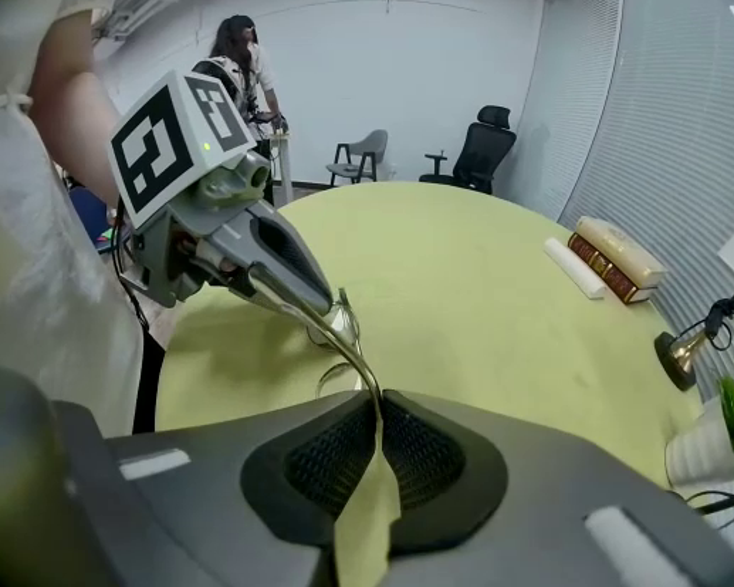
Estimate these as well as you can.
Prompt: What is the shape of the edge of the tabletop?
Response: Rounded

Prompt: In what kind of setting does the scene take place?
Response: An indoor room with white walls

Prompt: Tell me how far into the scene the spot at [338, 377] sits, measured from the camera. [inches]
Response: It's roughly 7.3 in from the lens.

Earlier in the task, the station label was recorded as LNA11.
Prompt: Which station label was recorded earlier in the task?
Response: LNA11

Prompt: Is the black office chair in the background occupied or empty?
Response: The black office chair is empty.

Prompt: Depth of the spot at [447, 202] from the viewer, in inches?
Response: It's about 20.5 in away.

